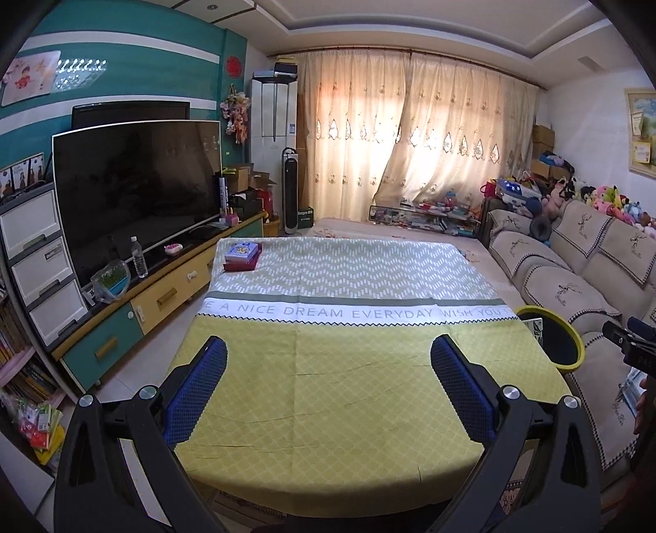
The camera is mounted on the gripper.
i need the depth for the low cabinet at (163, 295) 1.23 m
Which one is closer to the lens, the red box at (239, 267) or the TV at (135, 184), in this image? The red box
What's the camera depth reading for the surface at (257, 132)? 2.29 m
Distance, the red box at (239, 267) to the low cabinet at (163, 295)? 1.05 m
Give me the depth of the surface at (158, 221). 1.42 m
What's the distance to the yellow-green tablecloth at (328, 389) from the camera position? 0.27 m
